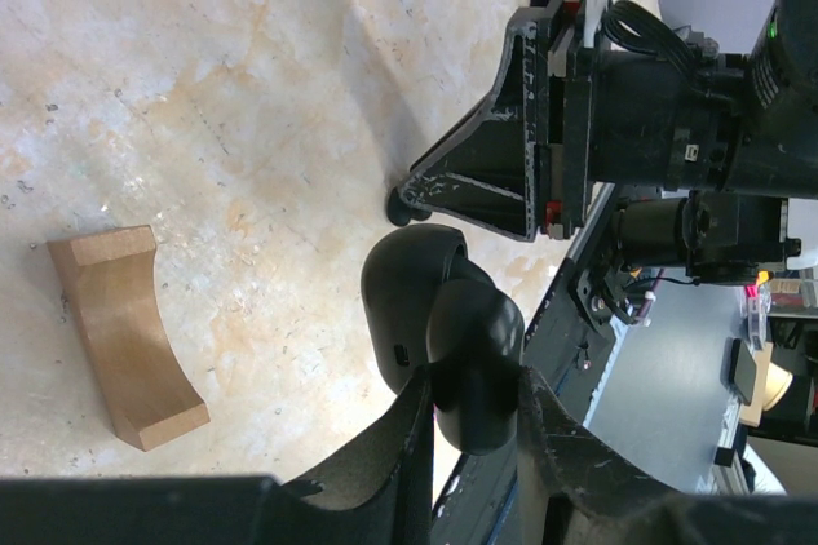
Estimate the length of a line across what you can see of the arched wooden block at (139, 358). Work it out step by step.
Real span ≈ 7.4 cm
Endpoints: (98, 234), (167, 441)
Span in pixels = √((167 − 98)² + (441 − 234)²) = 218 px
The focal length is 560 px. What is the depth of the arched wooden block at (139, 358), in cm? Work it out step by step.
Distance from the camera = focal length × real span ÷ span in pixels = 560 × 7.4 ÷ 218 = 19.0 cm
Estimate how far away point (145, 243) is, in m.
0.188
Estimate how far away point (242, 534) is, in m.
0.032
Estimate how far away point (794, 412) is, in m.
4.117
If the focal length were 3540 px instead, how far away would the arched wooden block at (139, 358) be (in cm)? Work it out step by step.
Distance from the camera = focal length × real span ÷ span in pixels = 3540 × 7.4 ÷ 218 = 120.2 cm
